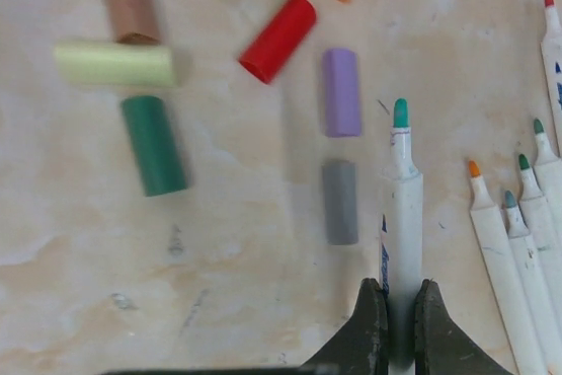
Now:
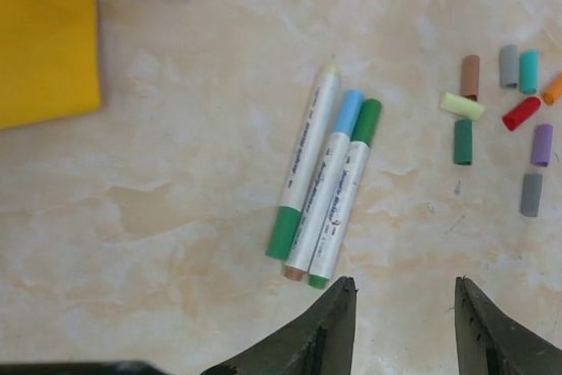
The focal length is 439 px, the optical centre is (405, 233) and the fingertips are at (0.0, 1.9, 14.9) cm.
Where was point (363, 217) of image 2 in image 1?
out of view
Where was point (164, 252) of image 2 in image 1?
out of view
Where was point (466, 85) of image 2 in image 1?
[117, 12]
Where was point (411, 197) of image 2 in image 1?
[69, 296]
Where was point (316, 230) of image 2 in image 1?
out of view
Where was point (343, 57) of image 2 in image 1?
out of view
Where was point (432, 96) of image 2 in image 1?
[44, 58]
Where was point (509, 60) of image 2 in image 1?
out of view
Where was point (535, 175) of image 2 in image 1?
[337, 163]
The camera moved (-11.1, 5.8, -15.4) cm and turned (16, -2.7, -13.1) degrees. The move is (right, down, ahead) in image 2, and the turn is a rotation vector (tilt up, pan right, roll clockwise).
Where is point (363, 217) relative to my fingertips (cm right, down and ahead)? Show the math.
Match in image 1: out of view, so can't triangulate
Estimated depth ≈ 27.6 cm
Right of the camera = (x - centre x) · depth / focal length = (363 - 405) · 27.6 / 439 = -2.6 cm
Down from the camera = (y - centre y) · depth / focal length = (217 - 233) · 27.6 / 439 = -1.0 cm
From the fingertips = (right, down, depth) - fingertips = (-2.6, -1.0, 27.6) - (0.0, 1.9, 14.9) = (-2.6, -2.9, 12.7) cm
Between the fingers? no
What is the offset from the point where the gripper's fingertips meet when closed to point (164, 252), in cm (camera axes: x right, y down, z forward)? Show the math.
Match in image 1: out of view, so can't triangulate
Estimated depth ≈ 23.4 cm
Right of the camera = (x - centre x) · depth / focal length = (164 - 405) · 23.4 / 439 = -12.8 cm
Down from the camera = (y - centre y) · depth / focal length = (252 - 233) · 23.4 / 439 = 1.0 cm
From the fingertips = (right, down, depth) - fingertips = (-12.8, 1.0, 23.4) - (0.0, 1.9, 14.9) = (-12.8, -0.9, 8.5) cm
Between the fingers? no
